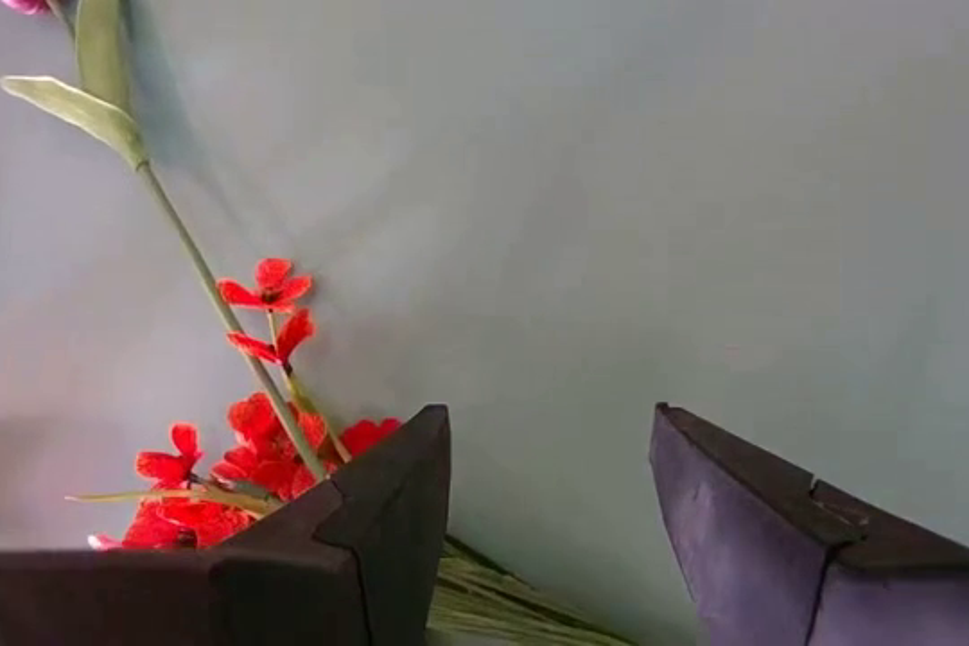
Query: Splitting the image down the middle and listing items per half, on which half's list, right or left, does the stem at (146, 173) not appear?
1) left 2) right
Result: 2
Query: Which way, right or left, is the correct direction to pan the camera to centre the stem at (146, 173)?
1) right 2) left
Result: 2
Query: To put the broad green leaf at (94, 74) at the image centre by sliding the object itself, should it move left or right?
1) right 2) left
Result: 1
